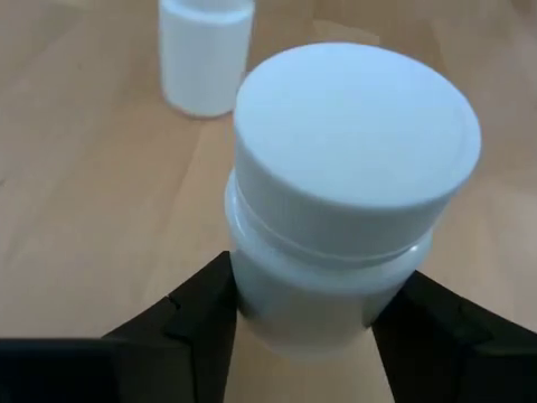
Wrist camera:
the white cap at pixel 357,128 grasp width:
0.032 m.
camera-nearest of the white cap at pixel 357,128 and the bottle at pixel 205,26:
The white cap.
